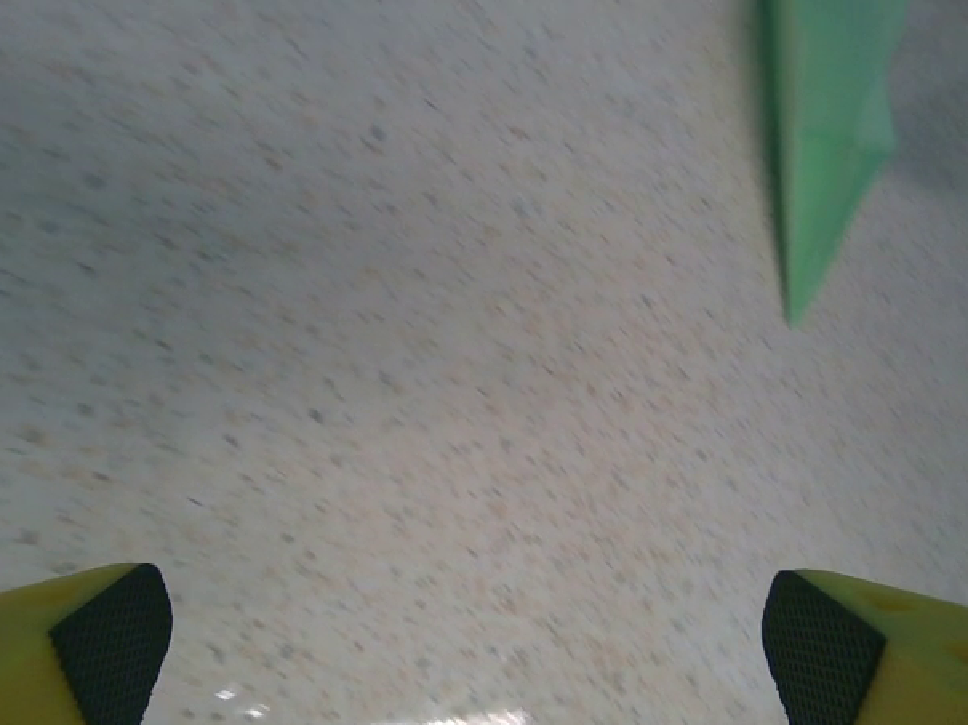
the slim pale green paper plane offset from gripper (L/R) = right: 19.3 centimeters
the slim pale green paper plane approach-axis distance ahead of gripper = 30.6 centimeters
